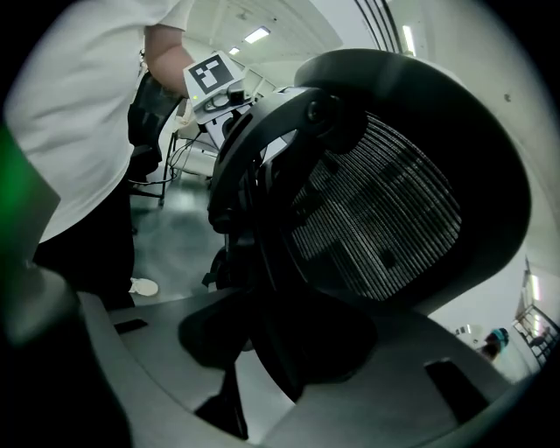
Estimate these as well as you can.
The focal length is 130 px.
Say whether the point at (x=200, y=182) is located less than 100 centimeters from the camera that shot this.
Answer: no
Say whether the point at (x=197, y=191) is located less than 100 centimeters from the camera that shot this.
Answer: no
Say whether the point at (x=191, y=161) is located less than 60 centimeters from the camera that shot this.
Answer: no
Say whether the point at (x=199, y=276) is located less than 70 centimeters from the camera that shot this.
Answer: no
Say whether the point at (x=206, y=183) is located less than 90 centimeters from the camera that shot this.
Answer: no
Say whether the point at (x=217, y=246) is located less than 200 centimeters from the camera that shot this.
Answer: yes
